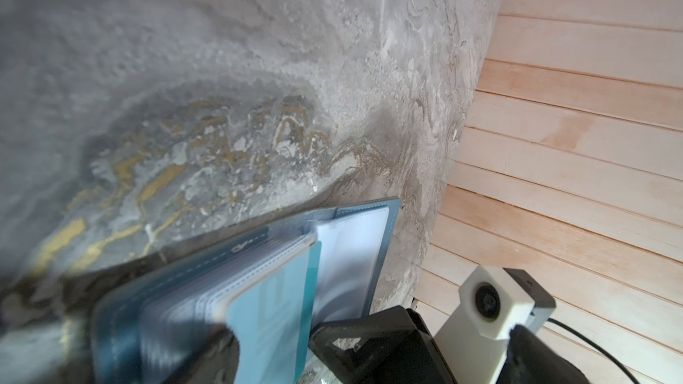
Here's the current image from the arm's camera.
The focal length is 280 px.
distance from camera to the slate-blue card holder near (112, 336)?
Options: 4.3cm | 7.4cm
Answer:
7.4cm
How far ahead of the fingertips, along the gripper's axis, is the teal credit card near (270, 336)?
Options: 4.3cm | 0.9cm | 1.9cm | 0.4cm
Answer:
1.9cm
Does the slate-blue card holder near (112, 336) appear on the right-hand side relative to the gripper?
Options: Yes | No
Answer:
No
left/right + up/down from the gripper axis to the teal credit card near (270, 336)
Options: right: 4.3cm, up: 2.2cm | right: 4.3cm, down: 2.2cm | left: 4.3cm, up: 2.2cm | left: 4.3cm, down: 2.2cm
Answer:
left: 4.3cm, down: 2.2cm
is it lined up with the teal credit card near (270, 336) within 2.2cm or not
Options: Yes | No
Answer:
No
